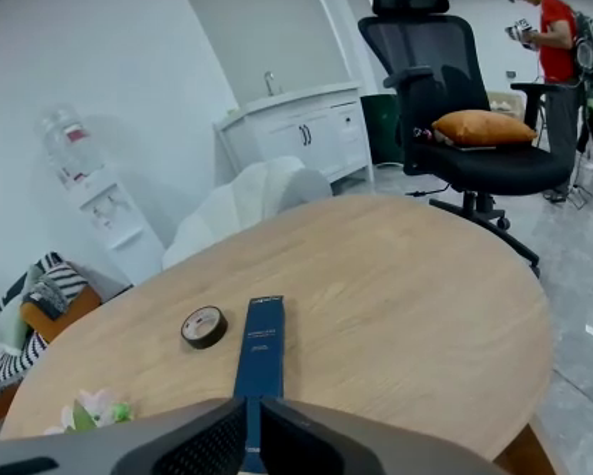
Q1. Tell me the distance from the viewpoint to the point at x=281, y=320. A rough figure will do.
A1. Approx. 20 centimeters.

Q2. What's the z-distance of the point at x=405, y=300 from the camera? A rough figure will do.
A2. Approx. 21 centimeters.

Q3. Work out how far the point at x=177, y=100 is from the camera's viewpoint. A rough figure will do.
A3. Approx. 125 centimeters.

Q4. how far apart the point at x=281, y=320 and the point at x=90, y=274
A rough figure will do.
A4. Approx. 165 centimeters.

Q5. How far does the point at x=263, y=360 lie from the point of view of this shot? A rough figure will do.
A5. Approx. 16 centimeters.

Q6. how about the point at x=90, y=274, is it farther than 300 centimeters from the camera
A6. No.

